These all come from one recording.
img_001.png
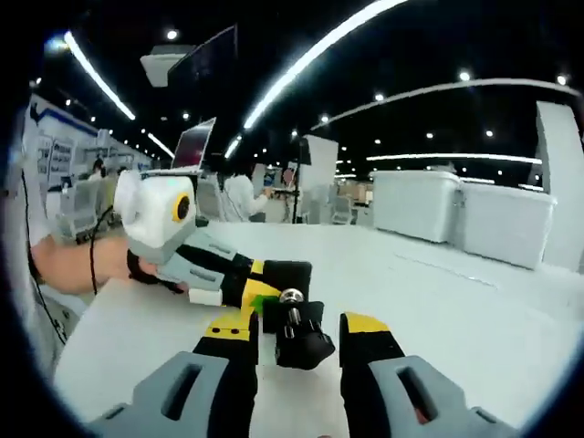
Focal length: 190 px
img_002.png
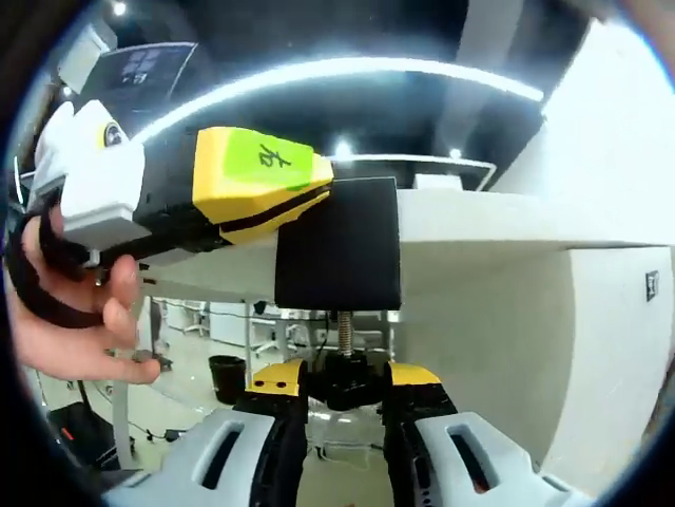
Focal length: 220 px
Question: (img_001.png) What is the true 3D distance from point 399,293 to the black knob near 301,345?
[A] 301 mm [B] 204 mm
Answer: [B]

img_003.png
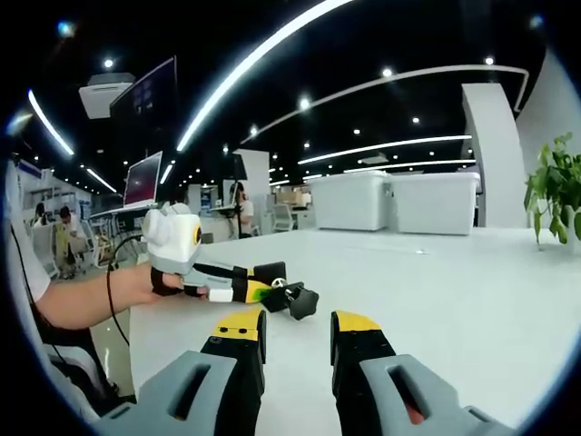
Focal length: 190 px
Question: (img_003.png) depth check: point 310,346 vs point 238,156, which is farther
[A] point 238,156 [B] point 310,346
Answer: [A]

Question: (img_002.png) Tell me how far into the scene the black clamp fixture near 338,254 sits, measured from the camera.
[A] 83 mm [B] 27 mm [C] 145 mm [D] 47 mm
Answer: [A]

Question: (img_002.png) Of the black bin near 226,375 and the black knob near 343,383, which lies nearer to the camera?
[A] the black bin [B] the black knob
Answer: [B]

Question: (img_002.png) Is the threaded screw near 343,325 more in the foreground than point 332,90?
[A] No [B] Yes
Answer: [B]

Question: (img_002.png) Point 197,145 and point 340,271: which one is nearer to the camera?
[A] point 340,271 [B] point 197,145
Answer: [B]

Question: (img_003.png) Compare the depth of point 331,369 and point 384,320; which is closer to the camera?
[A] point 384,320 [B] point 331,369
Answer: [B]

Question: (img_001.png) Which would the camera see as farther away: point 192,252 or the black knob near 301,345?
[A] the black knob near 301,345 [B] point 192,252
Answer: [B]

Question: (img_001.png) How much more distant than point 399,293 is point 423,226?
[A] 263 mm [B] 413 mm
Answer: [B]

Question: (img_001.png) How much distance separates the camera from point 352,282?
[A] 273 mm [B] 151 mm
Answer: [A]

